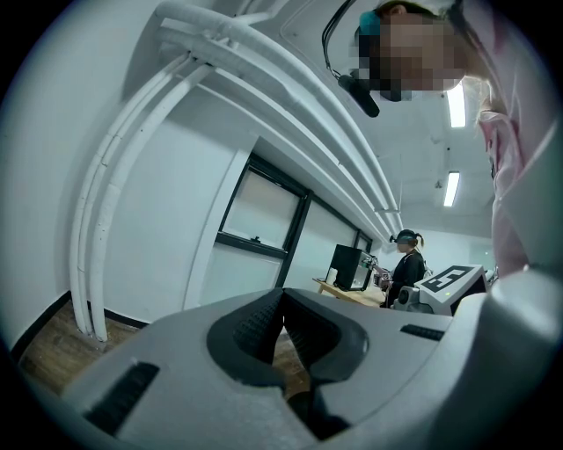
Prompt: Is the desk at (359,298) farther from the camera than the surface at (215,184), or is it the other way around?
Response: The desk at (359,298).

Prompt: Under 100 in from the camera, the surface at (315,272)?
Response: Yep.

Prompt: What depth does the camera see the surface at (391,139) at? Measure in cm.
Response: Roughly 165.4 cm.

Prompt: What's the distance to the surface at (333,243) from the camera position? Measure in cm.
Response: Roughly 208.6 cm.

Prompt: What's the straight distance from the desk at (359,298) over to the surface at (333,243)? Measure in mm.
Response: Roughly 1099 mm.

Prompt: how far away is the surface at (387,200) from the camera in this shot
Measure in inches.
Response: Roughly 58.5 in.

